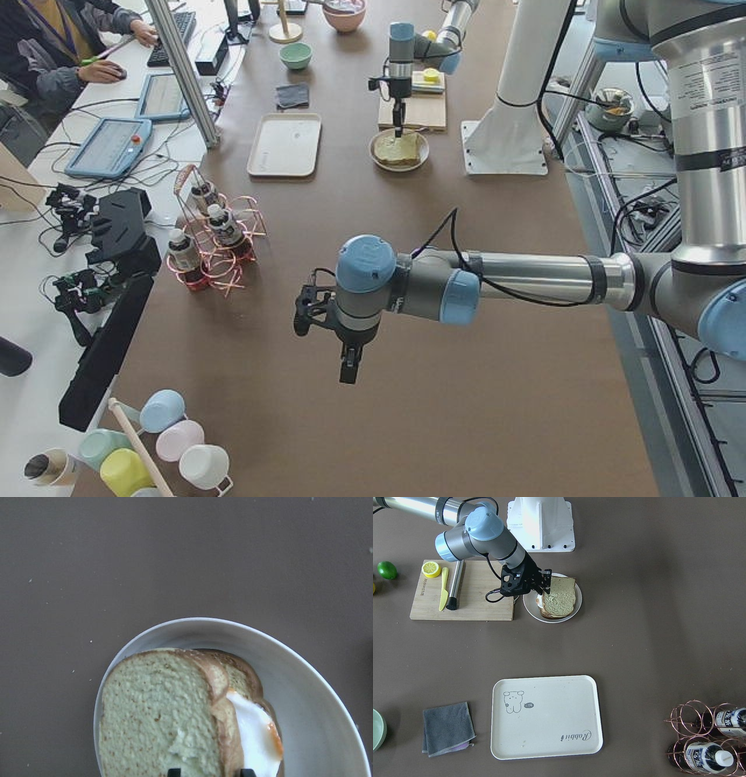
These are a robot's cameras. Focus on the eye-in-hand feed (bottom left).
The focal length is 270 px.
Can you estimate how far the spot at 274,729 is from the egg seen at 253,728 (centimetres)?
It's about 1.2 centimetres.

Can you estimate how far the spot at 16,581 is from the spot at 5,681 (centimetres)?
It's about 12.6 centimetres.

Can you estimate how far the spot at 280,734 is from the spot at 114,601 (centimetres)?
It's about 17.3 centimetres.

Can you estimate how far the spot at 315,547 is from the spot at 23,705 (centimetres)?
It's about 34.4 centimetres.

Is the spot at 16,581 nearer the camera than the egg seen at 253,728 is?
No.

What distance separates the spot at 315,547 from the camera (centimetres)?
16.9 centimetres or so.

